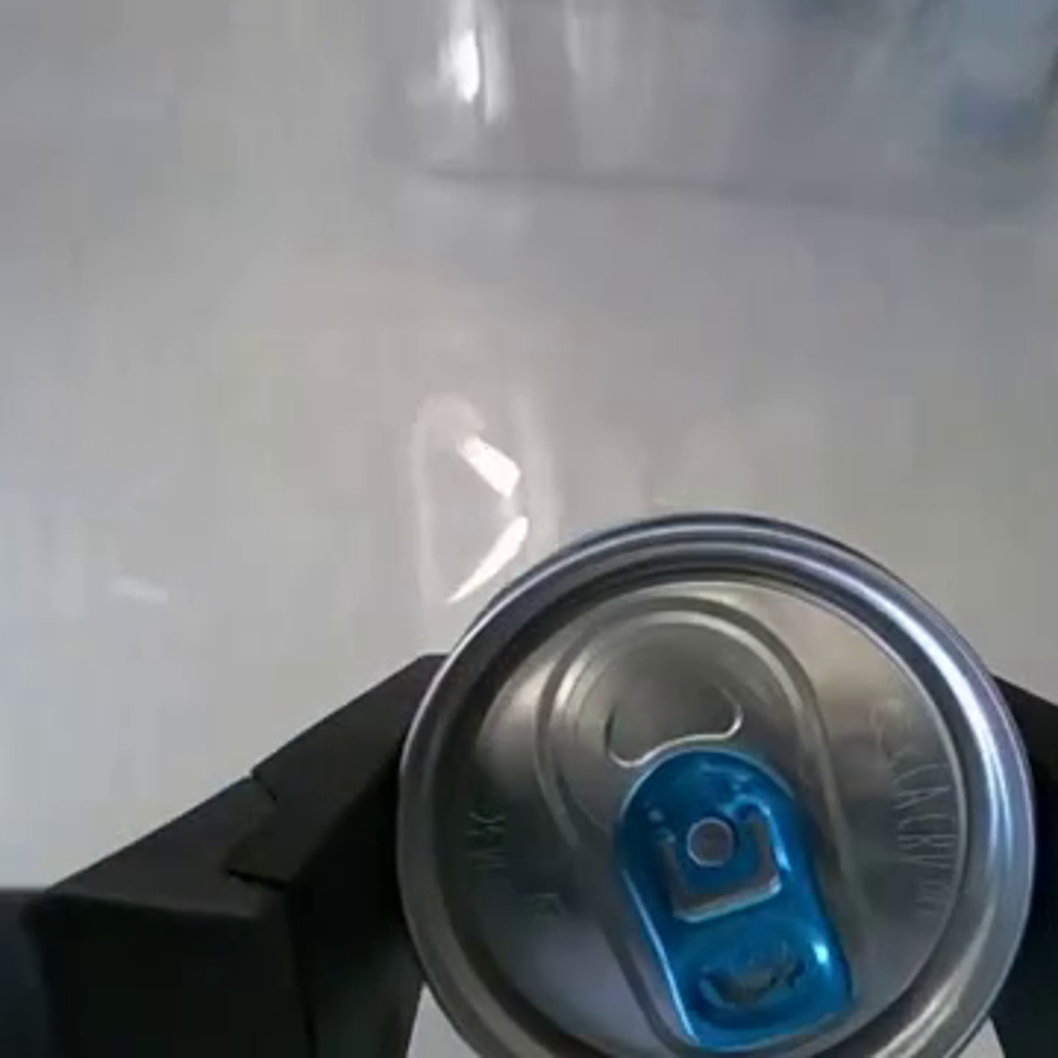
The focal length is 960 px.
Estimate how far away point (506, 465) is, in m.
0.286
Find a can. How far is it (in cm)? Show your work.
Location: (718, 827)
Edges: (401, 786), (1027, 786)
Span in pixels = 1027 - 401 = 626 px
True span ~ 5.1 cm
Depth = focal length * true span / span in pixels = 960 * 5.1 / 626 = 7.8 cm
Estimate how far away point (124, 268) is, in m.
0.292
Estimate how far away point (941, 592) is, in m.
0.288
